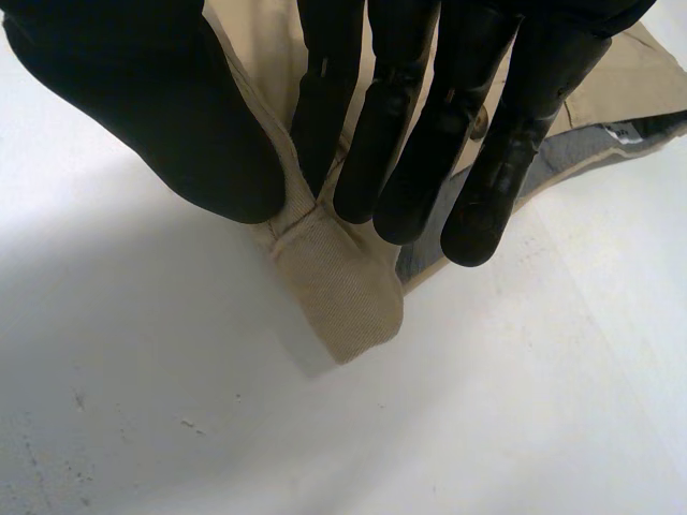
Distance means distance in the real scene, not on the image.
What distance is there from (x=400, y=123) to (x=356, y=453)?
114 millimetres

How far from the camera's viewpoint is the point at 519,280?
211 millimetres

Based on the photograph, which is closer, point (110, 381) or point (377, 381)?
point (110, 381)

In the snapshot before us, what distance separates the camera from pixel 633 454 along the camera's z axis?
8.13 inches

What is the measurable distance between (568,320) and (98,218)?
0.217 m

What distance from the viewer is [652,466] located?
0.685 ft

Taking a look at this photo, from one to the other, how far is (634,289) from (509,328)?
4.33 inches

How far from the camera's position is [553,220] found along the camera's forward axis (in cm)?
24.0

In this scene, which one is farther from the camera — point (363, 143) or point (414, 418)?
point (414, 418)

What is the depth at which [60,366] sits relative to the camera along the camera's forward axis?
0.411ft

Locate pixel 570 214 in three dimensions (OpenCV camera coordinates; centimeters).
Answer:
(13.7, -2.4, 24.9)

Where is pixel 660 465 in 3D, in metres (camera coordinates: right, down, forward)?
(0.162, 0.107, 0.212)

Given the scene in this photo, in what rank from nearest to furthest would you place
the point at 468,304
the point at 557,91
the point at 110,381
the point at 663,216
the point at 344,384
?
the point at 557,91 < the point at 110,381 < the point at 344,384 < the point at 468,304 < the point at 663,216

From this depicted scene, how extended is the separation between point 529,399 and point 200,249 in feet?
0.513

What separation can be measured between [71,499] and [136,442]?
2.1 cm

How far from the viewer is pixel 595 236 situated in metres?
0.251

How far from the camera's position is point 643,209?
28.7 centimetres

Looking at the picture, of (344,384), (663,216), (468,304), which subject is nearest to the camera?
(344,384)

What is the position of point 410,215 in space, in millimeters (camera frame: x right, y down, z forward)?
(20, -11, 122)

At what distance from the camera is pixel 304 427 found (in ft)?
0.481

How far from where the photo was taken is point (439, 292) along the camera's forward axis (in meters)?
0.188

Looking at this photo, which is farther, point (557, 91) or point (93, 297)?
point (93, 297)

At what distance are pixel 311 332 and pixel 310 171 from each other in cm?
5.9
